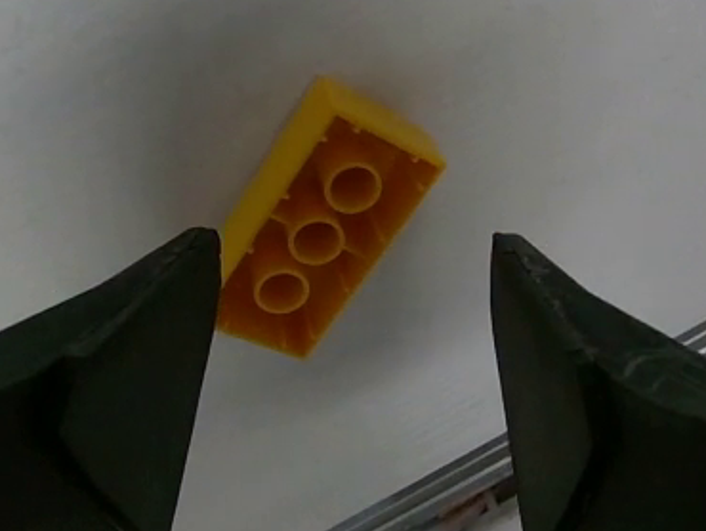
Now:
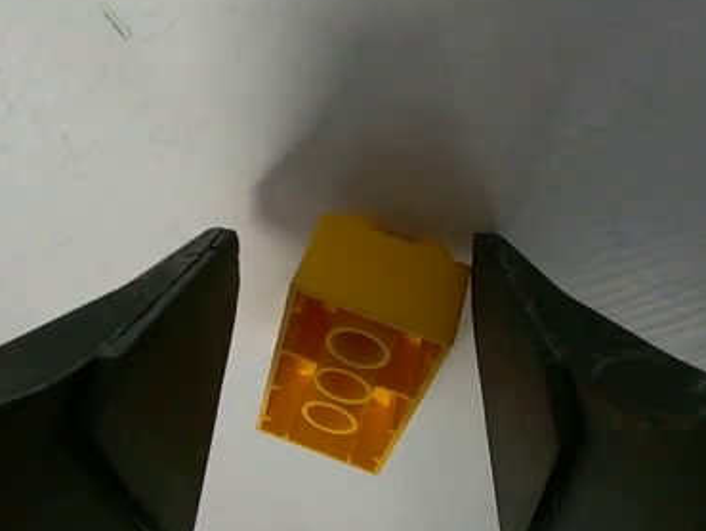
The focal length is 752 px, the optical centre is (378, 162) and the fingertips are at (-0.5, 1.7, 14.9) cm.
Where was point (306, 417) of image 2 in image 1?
[256, 297]
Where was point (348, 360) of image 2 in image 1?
[337, 204]
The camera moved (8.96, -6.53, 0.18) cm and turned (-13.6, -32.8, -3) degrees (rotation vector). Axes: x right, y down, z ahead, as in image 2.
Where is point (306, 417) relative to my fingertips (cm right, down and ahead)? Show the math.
Same point in image 1: (256, 297)
Lens distortion: small
With the camera's turn undone = (256, 297) rotated by (13.6, 32.8, 3) degrees = (704, 120)
Parallax in x = 704 - 306 = 398 px
Pixels from centre = 704 - 378 = 326 px
Depth = (focal length * move right - pixels from centre * move ahead) / parallax = (752 * 8.96 - 326 * 0.18) / 398 = (6737.92 - 58.68) / 398 = 6679.24 / 398 = 16.8 cm
Right of the camera = (x - centre x) * depth / focal length = (306 - 378) * 16.8 / 752 = -1.6 cm
Down from the camera = (y - centre y) * depth / focal length = (417 - 162) * 16.8 / 752 = 5.7 cm
From the fingertips = (right, down, depth) - fingertips = (-1.6, 5.7, 16.8) - (-0.5, 1.7, 14.9) = (-1.1, 4.0, 1.9) cm
Would closing now pinch that exact spot? no
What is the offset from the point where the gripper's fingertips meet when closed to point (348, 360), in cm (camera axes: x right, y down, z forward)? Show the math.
Same point in image 1: (337, 204)
Lens distortion: small
With the camera's turn undone = (337, 204) rotated by (13.6, 32.8, 3) degrees = (815, 22)
Parallax in x = 815 - 348 = 467 px
Pixels from centre = 815 - 378 = 437 px
Depth = (focal length * move right - pixels from centre * move ahead) / parallax = (752 * 8.96 - 437 * 0.18) / 467 = (6737.92 - 78.66) / 467 = 6659.26 / 467 = 14.3 cm
Right of the camera = (x - centre x) * depth / focal length = (348 - 378) * 14.3 / 752 = -0.6 cm
Down from the camera = (y - centre y) * depth / focal length = (360 - 162) * 14.3 / 752 = 3.8 cm
From the fingertips = (right, down, depth) - fingertips = (-0.6, 3.8, 14.3) - (-0.5, 1.7, 14.9) = (-0.1, 2.1, -0.6) cm
Would closing now pinch that exact spot? yes
